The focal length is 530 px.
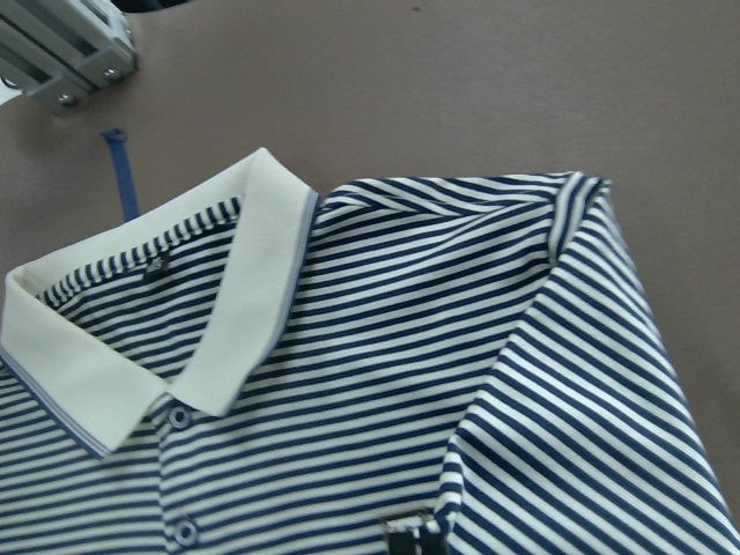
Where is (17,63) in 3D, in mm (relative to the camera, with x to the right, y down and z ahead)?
(-191, -115, 287)

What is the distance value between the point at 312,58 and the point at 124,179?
0.13 meters

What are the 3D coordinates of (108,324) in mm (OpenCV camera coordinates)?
(-139, 26, 282)

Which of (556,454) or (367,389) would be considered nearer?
(556,454)

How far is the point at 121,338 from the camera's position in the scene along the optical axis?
0.28 meters

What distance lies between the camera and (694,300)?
0.693ft

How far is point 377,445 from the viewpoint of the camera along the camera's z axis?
0.747 feet

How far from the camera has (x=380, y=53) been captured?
279 mm

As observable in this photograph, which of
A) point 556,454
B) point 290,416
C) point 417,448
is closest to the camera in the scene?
point 556,454

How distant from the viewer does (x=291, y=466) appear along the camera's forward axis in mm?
237

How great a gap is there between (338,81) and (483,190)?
10.3 cm

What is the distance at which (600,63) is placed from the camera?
24.4cm

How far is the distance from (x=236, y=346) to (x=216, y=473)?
59 mm

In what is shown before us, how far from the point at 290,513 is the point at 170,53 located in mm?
265

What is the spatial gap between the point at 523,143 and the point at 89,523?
0.913 feet

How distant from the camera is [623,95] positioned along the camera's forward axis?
0.780 ft

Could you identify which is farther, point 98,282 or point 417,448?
point 98,282

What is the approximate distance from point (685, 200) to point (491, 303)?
0.09 m

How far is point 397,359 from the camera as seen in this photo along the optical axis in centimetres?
23.5

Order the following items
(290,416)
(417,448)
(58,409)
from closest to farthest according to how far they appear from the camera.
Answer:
(417,448), (290,416), (58,409)

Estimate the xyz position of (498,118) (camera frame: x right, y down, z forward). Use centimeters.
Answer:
(6.0, -7.4, 25.3)

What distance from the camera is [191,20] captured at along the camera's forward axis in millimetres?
320

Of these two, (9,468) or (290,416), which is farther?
(9,468)
